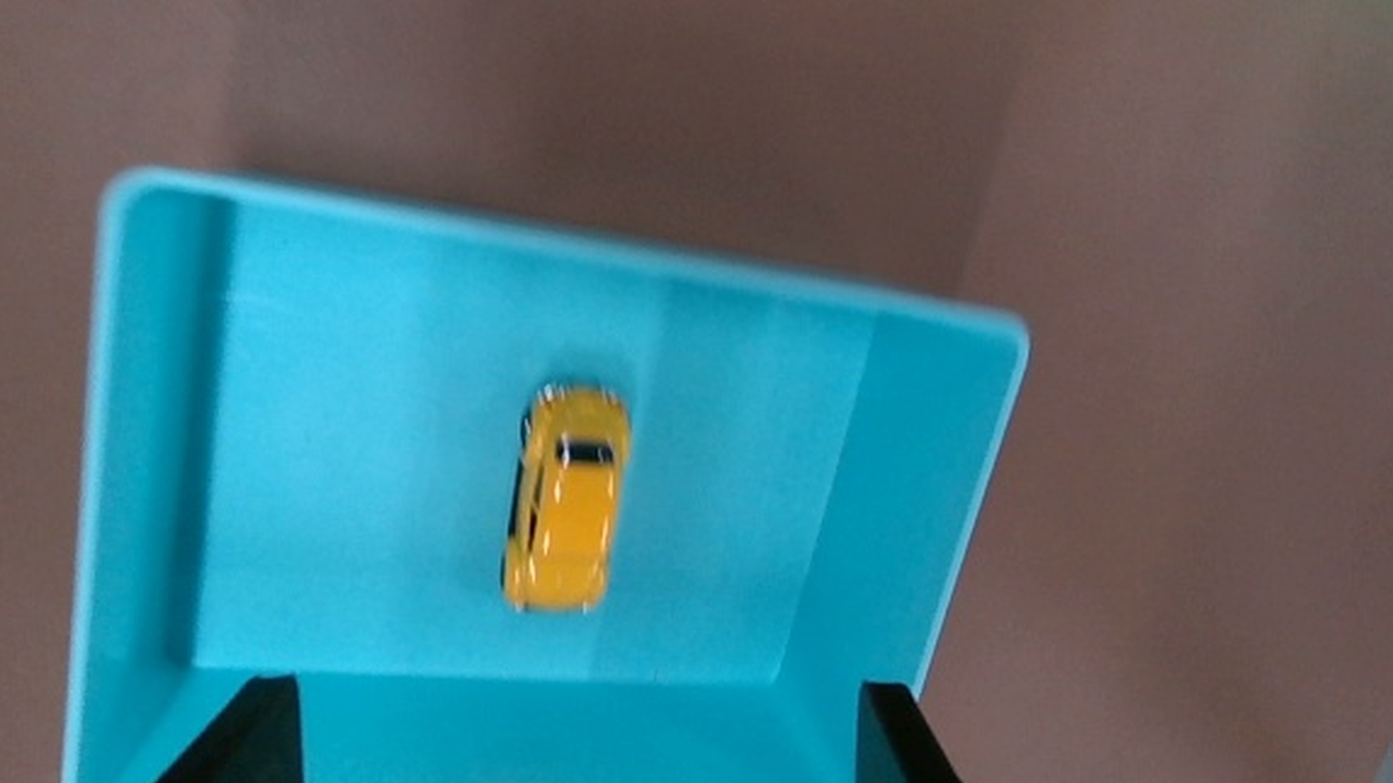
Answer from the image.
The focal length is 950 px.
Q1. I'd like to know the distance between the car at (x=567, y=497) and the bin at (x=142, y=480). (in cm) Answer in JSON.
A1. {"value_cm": 15.7}

